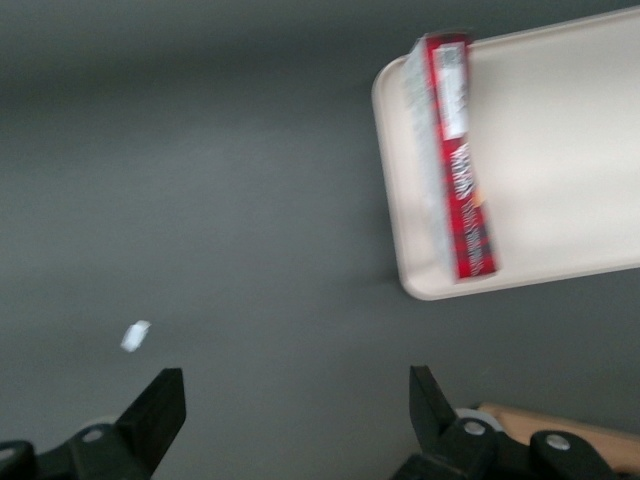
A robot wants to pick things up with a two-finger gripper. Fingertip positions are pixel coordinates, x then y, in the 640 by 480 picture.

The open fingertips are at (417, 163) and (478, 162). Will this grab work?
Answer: Yes

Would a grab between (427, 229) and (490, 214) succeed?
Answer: No

